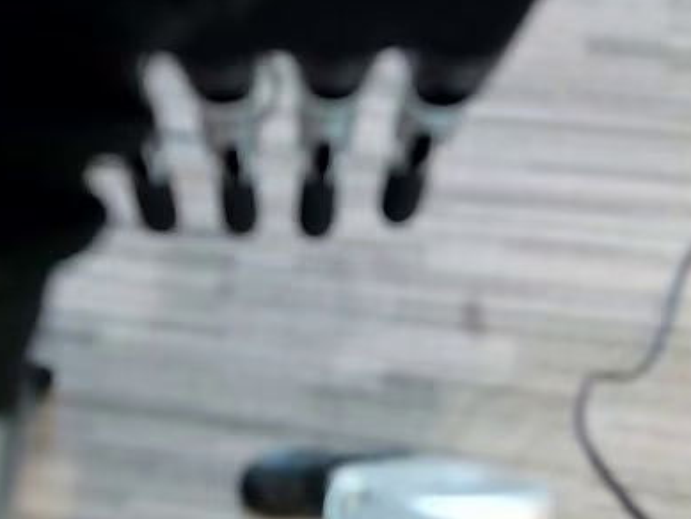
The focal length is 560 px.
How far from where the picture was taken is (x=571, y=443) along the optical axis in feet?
1.827

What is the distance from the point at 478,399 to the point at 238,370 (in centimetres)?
24.5

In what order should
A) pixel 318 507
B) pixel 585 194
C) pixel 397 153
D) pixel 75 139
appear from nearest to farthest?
pixel 75 139, pixel 397 153, pixel 318 507, pixel 585 194

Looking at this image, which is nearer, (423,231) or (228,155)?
(228,155)

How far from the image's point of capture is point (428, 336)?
1.924ft

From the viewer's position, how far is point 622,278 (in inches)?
24.39

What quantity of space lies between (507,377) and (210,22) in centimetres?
55.0

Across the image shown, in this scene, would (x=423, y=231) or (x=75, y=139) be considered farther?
(x=423, y=231)

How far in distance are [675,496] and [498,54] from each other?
23.12 inches

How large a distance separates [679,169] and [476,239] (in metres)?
0.236

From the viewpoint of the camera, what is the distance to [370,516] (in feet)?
0.765

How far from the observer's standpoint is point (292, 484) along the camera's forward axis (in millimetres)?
521

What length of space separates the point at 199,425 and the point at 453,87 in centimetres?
50.6

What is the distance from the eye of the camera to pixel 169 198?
15.9cm

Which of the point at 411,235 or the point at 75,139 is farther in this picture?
the point at 411,235

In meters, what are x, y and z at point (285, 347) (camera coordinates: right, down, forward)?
(-0.063, 0.092, 0.576)

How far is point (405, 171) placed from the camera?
0.154 m

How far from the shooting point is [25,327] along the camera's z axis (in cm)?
7.6

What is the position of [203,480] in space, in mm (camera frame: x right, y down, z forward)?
(-140, 219, 528)

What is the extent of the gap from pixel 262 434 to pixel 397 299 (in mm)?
199

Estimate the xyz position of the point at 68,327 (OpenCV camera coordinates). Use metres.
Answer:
(-0.296, 0.072, 0.574)

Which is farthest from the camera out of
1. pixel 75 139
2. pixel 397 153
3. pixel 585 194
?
pixel 585 194

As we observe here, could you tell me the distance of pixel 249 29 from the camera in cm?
8.8
